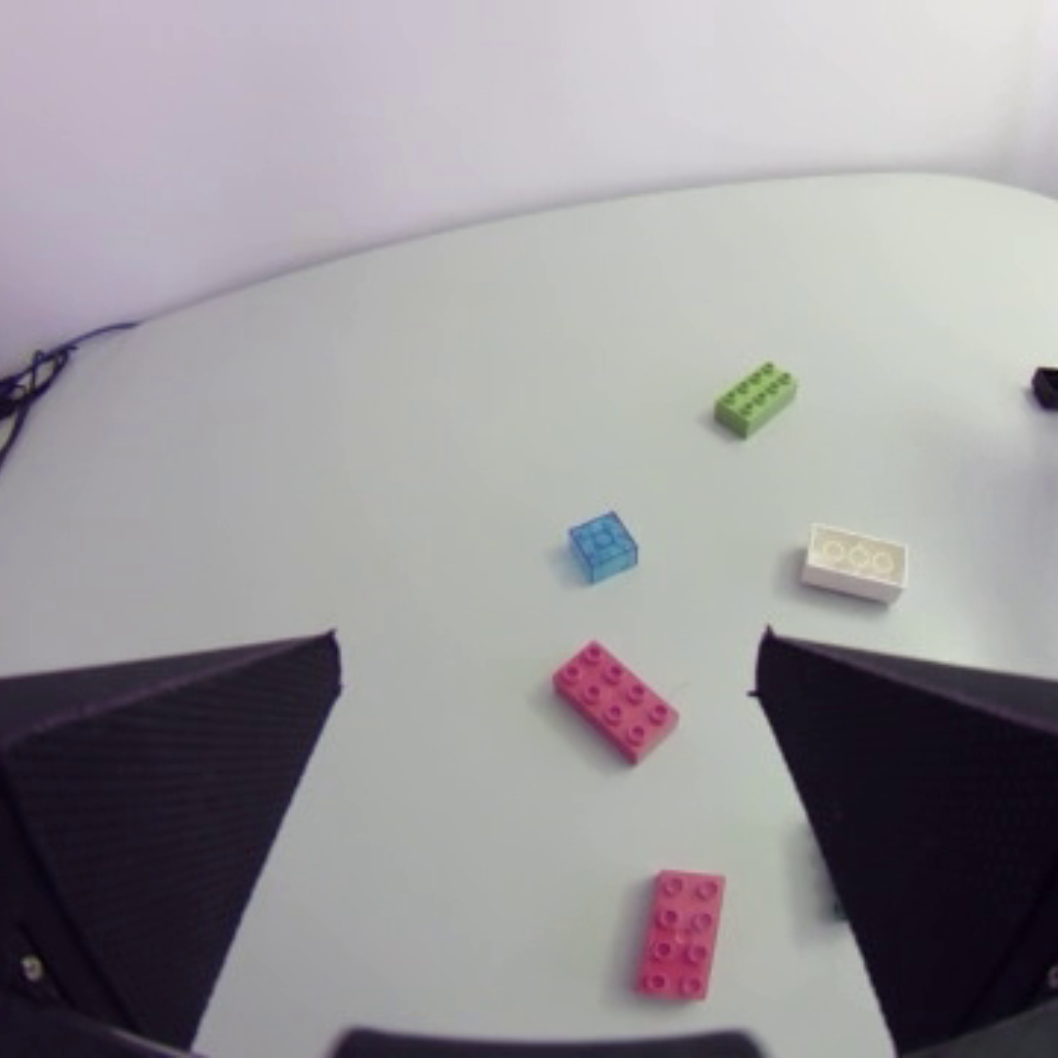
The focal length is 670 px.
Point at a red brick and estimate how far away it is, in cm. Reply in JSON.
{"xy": [615, 700], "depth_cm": 32.5}
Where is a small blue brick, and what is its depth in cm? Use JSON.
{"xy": [606, 545], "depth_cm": 39.0}
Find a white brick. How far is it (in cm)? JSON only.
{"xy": [856, 562], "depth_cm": 37.1}
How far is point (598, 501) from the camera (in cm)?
43.7
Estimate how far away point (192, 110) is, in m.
0.525
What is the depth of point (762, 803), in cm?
29.8
